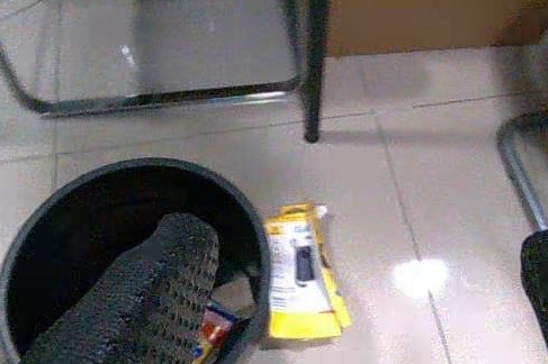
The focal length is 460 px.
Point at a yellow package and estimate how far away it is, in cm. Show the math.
Pixel: (310, 308)
Edge pixels: (306, 203), (310, 338)
Span in the image = √((310 − 306)² + (338 − 203)²) = 135 px
Actual span ≈ 20.6 cm
Depth = focal length × actual span ÷ span in the image = 460 × 20.6 ÷ 135 = 70.2 cm
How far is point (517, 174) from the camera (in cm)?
77.9
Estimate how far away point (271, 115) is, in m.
0.797
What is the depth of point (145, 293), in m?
0.068
